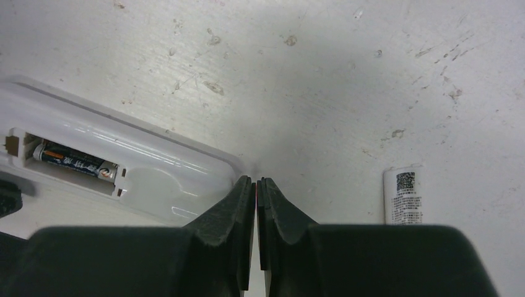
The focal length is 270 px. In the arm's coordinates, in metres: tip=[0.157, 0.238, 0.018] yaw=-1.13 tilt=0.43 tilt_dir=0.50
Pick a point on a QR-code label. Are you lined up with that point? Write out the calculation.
QR-code label: pixel (403, 195)
Spot straight below the gripper: (255, 180)
Error right in the picture ≈ 0.089 m
Error up in the picture ≈ -0.015 m
Picture right, in the arm's axes = (cos(yaw), sin(yaw)) = (cos(-1.13), sin(-1.13)) = (0.427, -0.904)
Picture up, in the arm's axes = (-sin(yaw), cos(yaw)) = (0.904, 0.427)
Move = error right * picture right + error up * picture up = 0.089 * (0.427, -0.904) + (-0.015) * (0.904, 0.427) = (0.024, -0.087) m
Target = tip + move = (0.157, 0.238) + (0.024, -0.087) = (0.181, 0.151) m
Length of the move = sqrt(0.024^2 + (-0.087)^2) = 0.090 m
Lined up (within 0.02 m)? 0.090 >= 0.02, so no
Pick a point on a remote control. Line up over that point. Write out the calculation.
Remote control: pixel (155, 177)
Spot straight below the gripper: (255, 180)
Error right in the picture ≈ -0.051 m
Error up in the picture ≈ 0.007 m
Picture right, in the arm's axes = (cos(yaw), sin(yaw)) = (cos(-1.13), sin(-1.13)) = (0.427, -0.904)
Picture up, in the arm's axes = (-sin(yaw), cos(yaw)) = (0.904, 0.427)
Move = error right * picture right + error up * picture up = -0.051 * (0.427, -0.904) + 0.007 * (0.904, 0.427) = (-0.015, 0.049) m
Target = tip + move = (0.157, 0.238) + (-0.015, 0.049) = (0.142, 0.287) m
Length of the move = sqrt((-0.015)^2 + 0.049^2) = 0.051 m
Lined up to begin with (within 0.02 m)? 0.051 >= 0.02, so no
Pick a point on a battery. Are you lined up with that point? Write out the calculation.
Battery: pixel (73, 161)
Spot straight below the gripper: (255, 180)
Error right in the picture ≈ -0.094 m
Error up in the picture ≈ 0.014 m
Picture right, in the arm's axes = (cos(yaw), sin(yaw)) = (cos(-1.13), sin(-1.13)) = (0.427, -0.904)
Picture up, in the arm's axes = (-sin(yaw), cos(yaw)) = (0.904, 0.427)
Move = error right * picture right + error up * picture up = -0.094 * (0.427, -0.904) + 0.014 * (0.904, 0.427) = (-0.027, 0.091) m
Target = tip + move = (0.157, 0.238) + (-0.027, 0.091) = (0.130, 0.329) m
Length of the move = sqrt((-0.027)^2 + 0.091^2) = 0.095 m
Lined up (within 0.02 m)? 0.095 >= 0.02, so no
